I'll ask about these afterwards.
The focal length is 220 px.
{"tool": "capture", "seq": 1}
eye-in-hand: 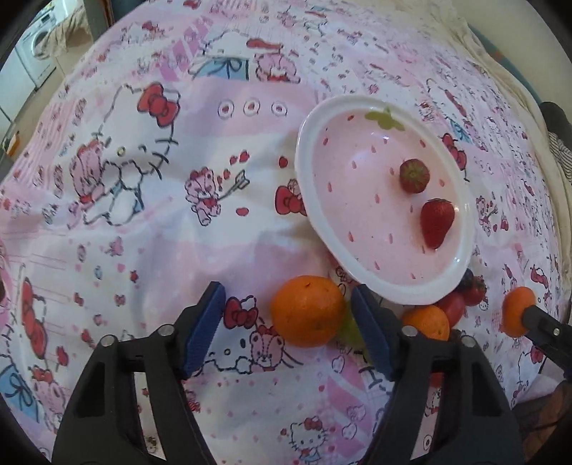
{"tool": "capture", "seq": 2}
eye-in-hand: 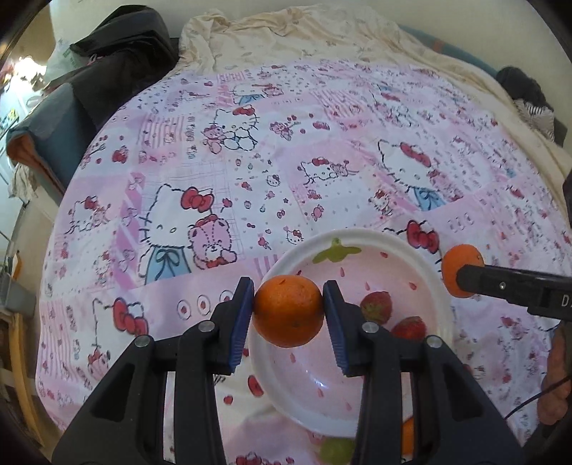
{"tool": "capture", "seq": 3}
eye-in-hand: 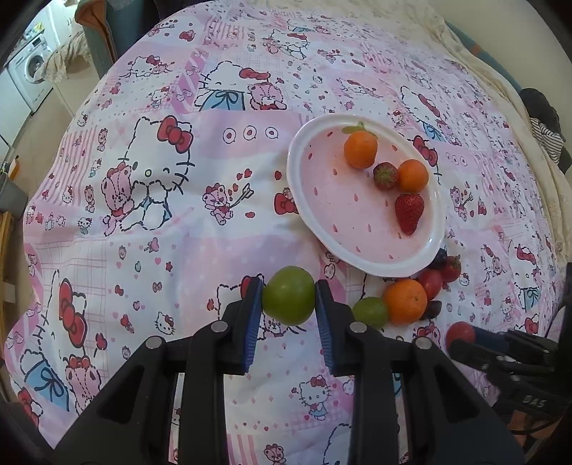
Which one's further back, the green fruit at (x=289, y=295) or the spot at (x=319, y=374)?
the spot at (x=319, y=374)
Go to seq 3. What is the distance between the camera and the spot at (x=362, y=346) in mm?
67 mm
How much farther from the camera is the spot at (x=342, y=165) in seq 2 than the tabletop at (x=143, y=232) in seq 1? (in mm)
169 mm
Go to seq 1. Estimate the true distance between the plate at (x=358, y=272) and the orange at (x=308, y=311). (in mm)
44 mm
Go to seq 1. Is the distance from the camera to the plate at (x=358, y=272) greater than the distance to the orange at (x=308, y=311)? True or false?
true
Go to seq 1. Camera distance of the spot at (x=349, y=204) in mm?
172 mm
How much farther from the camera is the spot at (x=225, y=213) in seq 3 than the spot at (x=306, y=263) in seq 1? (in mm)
54 mm
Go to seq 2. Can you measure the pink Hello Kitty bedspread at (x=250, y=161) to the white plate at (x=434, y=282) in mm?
268 mm
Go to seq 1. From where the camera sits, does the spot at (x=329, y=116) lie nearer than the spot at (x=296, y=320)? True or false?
false
